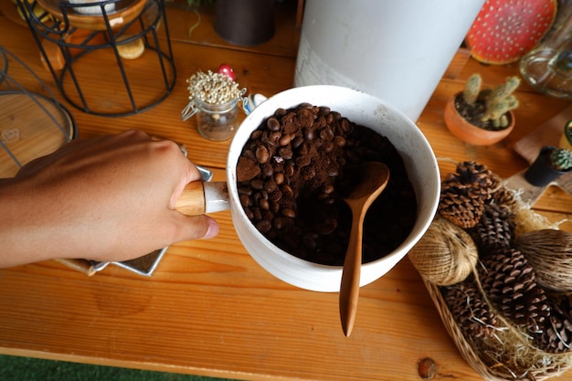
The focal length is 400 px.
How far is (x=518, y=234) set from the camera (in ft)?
1.46

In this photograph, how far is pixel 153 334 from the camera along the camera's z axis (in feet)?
1.35

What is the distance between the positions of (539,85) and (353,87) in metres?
0.36

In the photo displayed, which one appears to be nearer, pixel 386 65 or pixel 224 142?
pixel 386 65

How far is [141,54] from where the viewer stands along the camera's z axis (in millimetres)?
605

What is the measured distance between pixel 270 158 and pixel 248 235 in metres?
0.08

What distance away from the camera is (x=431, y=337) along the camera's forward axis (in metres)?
0.43

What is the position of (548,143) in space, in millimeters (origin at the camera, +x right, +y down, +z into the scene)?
(353, -63, 539)

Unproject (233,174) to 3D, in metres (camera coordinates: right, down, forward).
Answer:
(-0.04, -0.01, 0.31)

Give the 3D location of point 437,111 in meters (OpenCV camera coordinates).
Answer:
(0.22, -0.11, 0.59)

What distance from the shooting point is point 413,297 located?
1.47 feet

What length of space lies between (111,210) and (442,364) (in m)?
0.36

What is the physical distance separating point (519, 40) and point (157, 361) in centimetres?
67

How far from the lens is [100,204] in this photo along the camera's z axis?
0.31 metres

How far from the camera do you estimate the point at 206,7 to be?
2.17 feet

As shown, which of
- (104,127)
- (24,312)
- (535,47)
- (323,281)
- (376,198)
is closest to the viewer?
(323,281)

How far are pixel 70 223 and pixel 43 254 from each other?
0.12 feet

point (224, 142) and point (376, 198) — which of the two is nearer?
point (376, 198)

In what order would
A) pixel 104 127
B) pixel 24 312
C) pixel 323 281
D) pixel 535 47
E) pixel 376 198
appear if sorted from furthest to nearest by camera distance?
pixel 535 47, pixel 104 127, pixel 24 312, pixel 376 198, pixel 323 281

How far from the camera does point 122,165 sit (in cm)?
33

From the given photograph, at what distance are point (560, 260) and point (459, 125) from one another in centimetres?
23

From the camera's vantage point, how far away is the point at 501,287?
39 cm
